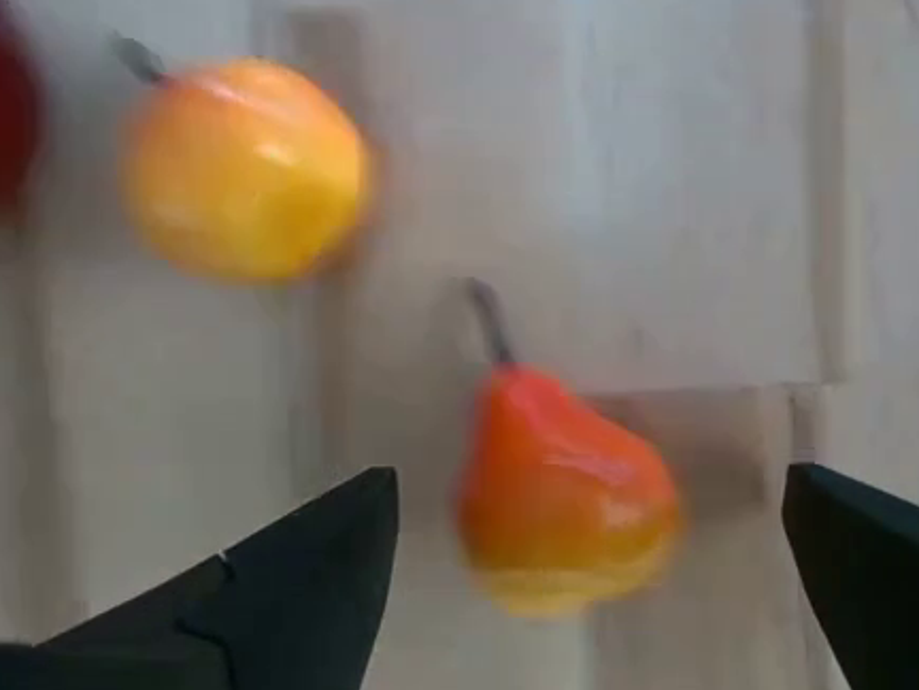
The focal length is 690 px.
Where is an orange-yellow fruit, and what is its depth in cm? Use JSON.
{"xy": [243, 148], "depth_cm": 8.6}
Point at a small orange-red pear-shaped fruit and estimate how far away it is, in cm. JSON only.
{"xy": [571, 512], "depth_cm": 8.8}
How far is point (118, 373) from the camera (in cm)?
11.5
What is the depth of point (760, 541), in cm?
11.5
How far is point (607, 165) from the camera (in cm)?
10.9
